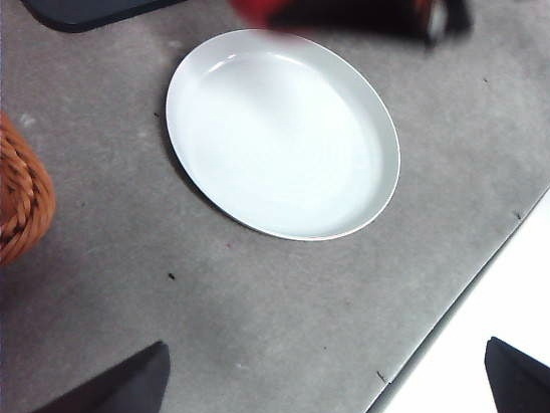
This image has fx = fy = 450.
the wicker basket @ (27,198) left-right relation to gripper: left
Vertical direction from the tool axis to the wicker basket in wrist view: up
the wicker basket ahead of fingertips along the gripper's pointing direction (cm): 10.7
